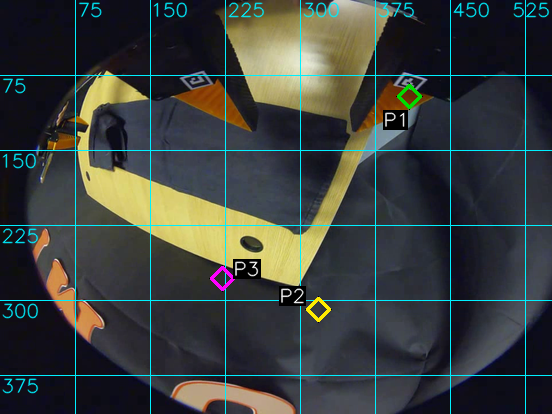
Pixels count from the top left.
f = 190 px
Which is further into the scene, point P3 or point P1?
Point P3
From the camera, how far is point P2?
44.2 centimetres
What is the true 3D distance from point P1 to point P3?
55.9 centimetres
